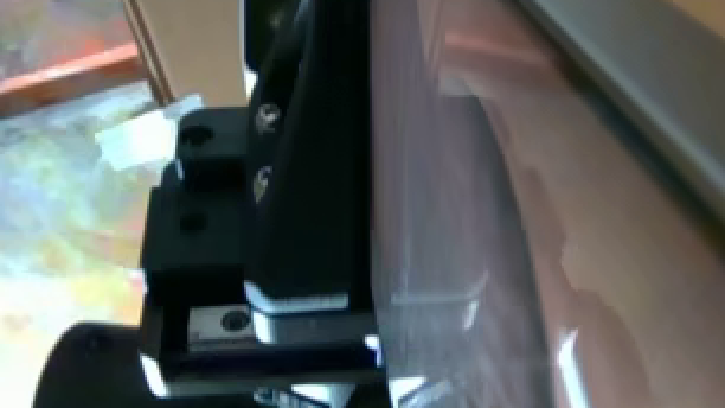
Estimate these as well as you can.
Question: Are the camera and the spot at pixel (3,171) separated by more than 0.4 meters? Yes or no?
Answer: yes

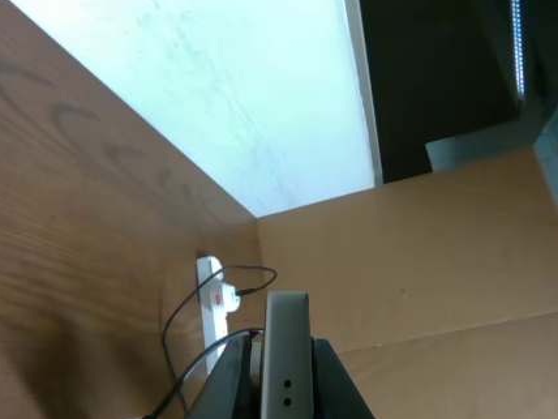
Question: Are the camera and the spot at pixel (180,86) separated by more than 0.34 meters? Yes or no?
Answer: yes

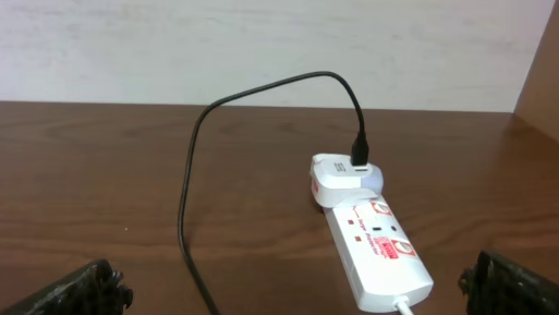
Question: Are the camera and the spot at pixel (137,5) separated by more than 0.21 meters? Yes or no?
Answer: yes

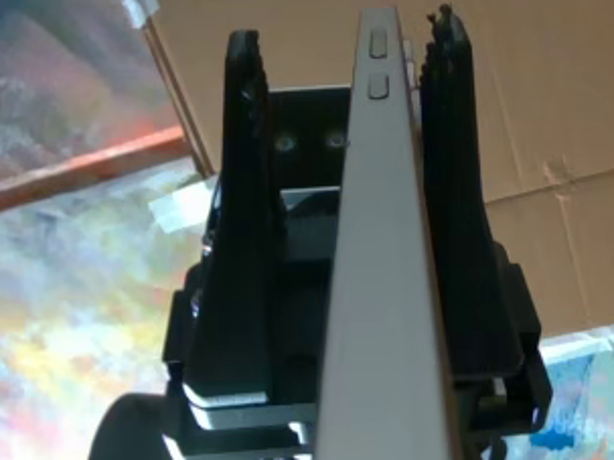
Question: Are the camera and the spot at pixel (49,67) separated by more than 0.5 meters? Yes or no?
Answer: yes

